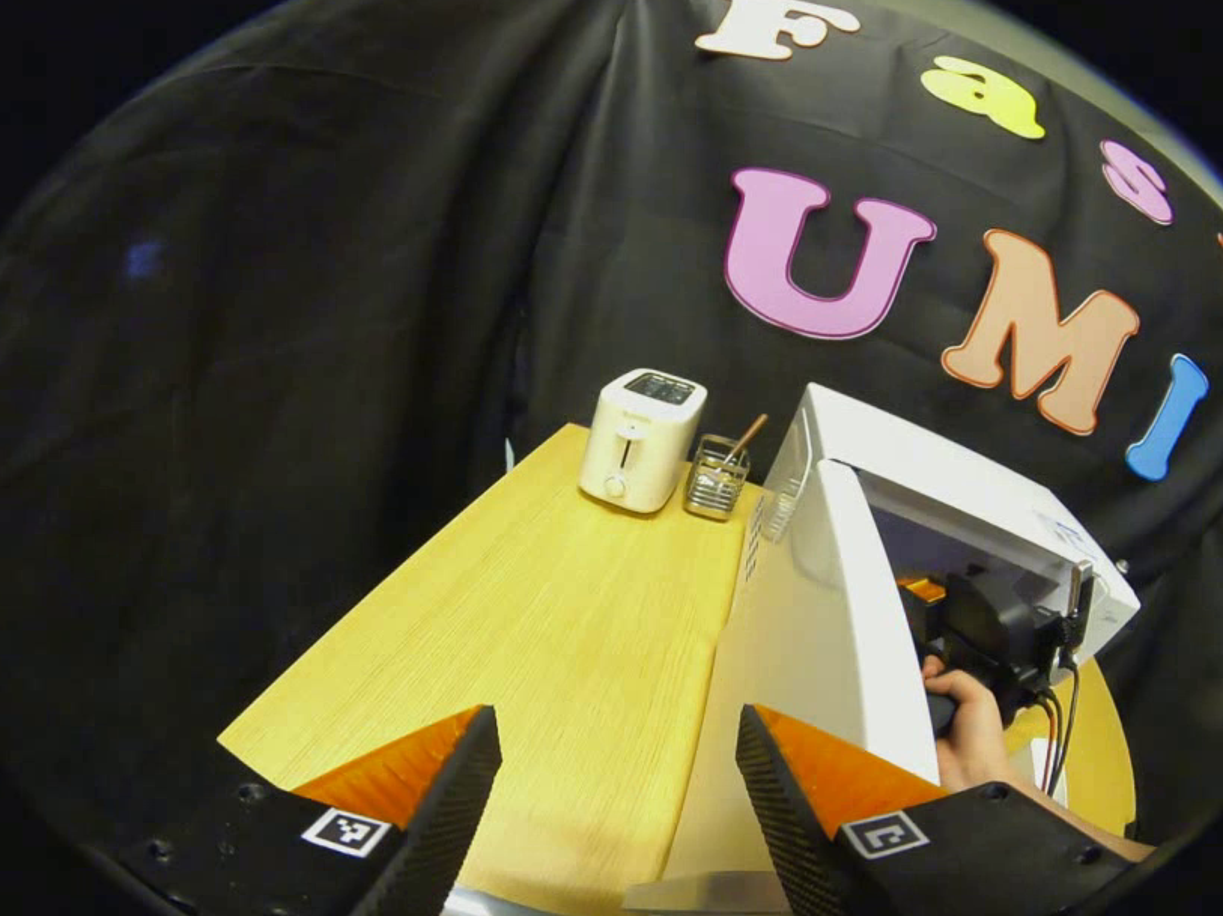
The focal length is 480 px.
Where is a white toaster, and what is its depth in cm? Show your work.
Pixel: (647, 412)
Endpoints: (592, 422), (686, 454)
Size in the image = sqrt((686 - 592)^2 + (454 - 422)^2) = 99 px
Actual size: about 12.6 cm
Depth = focal length * actual size / size in the image = 480 * 12.6 / 99 = 61.1 cm
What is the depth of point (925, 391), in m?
0.63
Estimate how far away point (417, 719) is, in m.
0.30
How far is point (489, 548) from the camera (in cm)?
49.7
